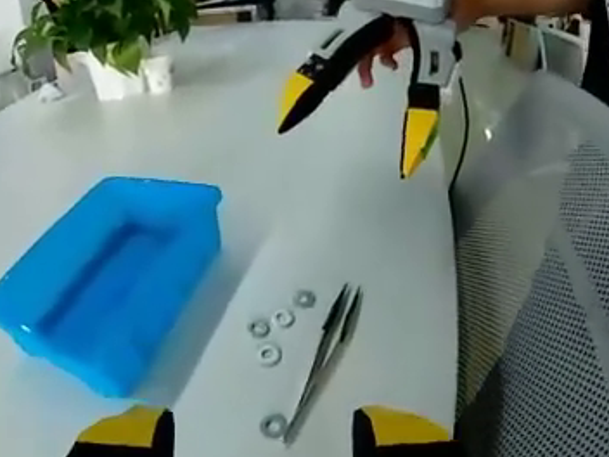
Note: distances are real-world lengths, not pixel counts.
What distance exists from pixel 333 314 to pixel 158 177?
0.861 feet

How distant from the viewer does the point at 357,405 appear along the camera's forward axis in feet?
0.62

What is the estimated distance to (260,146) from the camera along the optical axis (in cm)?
43.8

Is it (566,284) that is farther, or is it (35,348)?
(566,284)

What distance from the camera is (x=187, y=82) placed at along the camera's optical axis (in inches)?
27.62

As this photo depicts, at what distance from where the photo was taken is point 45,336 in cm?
20.8

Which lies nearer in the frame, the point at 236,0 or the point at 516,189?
the point at 516,189

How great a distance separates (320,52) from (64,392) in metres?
0.29

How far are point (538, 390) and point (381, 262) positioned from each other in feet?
0.50

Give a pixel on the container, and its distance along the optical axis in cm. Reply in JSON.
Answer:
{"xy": [108, 281], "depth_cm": 25.7}

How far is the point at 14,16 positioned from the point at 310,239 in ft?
11.79

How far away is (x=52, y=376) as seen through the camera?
188 mm

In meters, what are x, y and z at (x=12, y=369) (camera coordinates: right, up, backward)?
(-0.208, -0.101, -0.186)

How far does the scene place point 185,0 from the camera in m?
0.58

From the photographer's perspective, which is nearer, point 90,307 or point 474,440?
point 474,440

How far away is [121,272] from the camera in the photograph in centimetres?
26.5

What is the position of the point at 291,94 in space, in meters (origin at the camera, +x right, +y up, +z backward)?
(-0.007, 0.091, -0.235)

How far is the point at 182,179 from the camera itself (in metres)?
0.38
